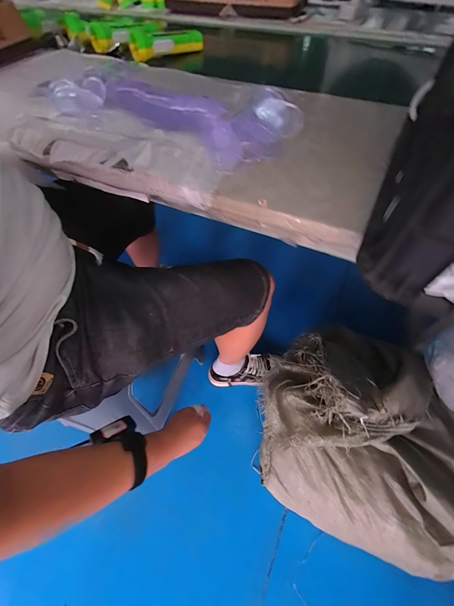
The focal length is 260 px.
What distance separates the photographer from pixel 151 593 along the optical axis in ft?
2.22

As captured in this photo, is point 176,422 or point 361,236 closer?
point 361,236

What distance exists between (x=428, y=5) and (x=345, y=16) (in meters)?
0.20

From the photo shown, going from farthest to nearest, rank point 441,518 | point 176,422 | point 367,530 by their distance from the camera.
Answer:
point 367,530, point 441,518, point 176,422

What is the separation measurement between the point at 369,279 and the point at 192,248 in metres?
0.89

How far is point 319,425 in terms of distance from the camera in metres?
0.58

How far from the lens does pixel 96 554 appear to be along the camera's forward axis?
2.338ft

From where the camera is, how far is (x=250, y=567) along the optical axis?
26.77 inches

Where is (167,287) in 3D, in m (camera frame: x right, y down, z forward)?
(-0.094, -0.025, 0.407)

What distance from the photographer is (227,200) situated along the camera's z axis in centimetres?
30.9

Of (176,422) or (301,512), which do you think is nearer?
(176,422)

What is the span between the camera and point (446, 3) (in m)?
0.59

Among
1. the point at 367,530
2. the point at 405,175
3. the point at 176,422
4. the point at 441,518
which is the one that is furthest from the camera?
the point at 367,530

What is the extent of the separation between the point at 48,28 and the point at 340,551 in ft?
5.44

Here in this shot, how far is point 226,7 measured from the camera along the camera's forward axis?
710 millimetres

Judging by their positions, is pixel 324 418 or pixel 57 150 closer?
pixel 57 150

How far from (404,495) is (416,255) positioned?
62.5cm

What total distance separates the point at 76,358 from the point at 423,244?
388 mm

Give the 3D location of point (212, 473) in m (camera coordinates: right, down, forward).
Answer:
(-0.046, 0.533, 0.812)

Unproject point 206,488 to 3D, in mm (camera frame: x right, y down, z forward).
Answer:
(-62, 569, 797)

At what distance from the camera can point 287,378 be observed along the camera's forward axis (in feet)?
2.26

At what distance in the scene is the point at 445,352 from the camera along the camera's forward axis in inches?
22.80

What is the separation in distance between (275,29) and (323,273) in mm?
695
